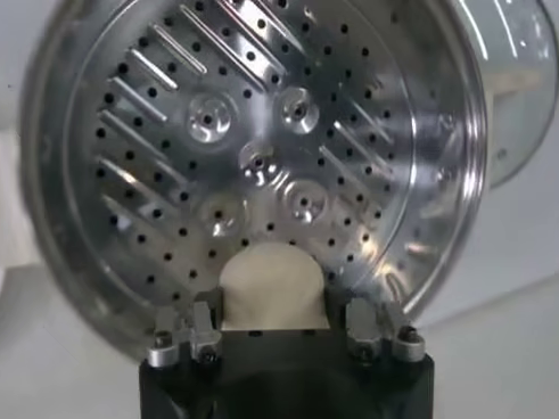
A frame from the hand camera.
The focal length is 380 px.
<question>Which is nearer to the camera, would you say: the point at (122, 293) or the baozi at (271, 287)?
1. the point at (122, 293) 2. the baozi at (271, 287)</question>
<answer>2</answer>
<question>Could you check if the point at (83, 55) is closer to the camera than 50 cm?
1. No 2. Yes</question>
<answer>2</answer>
<question>the camera and the point at (222, 73) less than 10 cm apart?
1. No 2. Yes</question>
<answer>1</answer>
<question>What depth does the camera see the point at (533, 264) at?
1. 59.3 cm 2. 28.3 cm 3. 85.9 cm 4. 40.9 cm</question>
<answer>1</answer>
<question>How far is the baozi at (271, 287) away from the point at (222, 73)?
1. 16.2 cm 2. 29.5 cm 3. 53.7 cm</question>
<answer>1</answer>
<question>Please report the distance between the lens and the point at (496, 287).
1. 107.3 cm 2. 57.4 cm</question>
<answer>2</answer>
